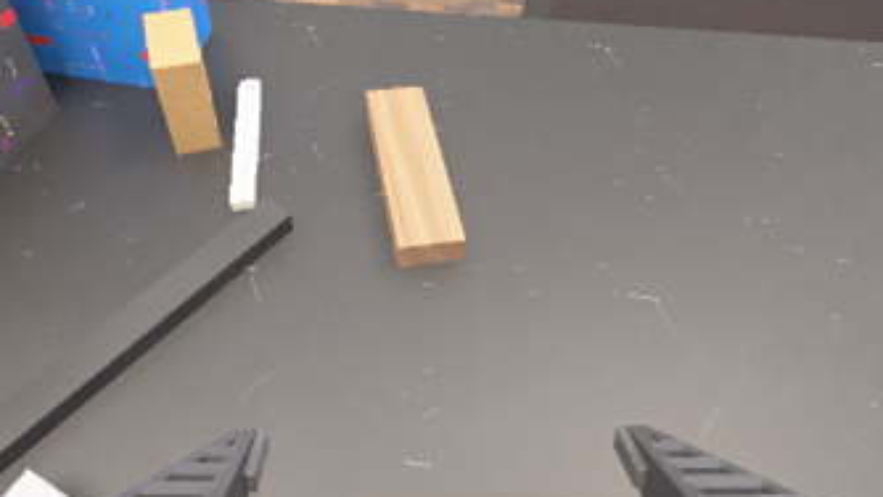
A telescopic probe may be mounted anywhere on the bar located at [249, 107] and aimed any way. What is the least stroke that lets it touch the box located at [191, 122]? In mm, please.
9 millimeters.
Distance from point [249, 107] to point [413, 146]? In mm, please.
105 millimeters.
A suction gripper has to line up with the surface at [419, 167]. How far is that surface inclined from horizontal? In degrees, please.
0 degrees.
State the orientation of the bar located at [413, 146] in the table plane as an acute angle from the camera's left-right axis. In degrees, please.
78 degrees.
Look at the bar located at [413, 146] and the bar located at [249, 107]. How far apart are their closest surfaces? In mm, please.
65 millimeters.
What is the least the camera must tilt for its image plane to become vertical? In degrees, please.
53 degrees.
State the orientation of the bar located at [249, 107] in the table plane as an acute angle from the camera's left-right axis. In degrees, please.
83 degrees.
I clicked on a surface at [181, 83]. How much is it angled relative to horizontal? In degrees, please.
90 degrees.
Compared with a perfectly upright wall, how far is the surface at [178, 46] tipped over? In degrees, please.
90 degrees.
